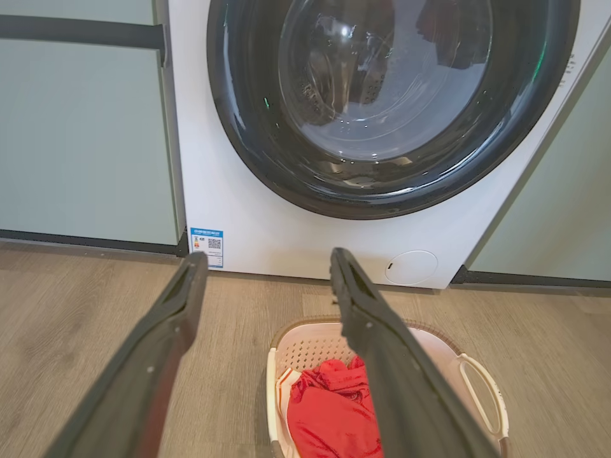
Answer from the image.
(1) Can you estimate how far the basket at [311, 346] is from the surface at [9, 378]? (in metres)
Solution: 0.515m
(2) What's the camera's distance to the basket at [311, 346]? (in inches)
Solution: 20.5in
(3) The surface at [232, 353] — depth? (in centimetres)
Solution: 58.0cm
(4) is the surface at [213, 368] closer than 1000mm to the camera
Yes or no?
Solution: yes
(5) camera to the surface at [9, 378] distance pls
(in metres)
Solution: 0.473m
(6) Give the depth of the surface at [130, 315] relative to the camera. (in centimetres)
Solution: 60.7cm
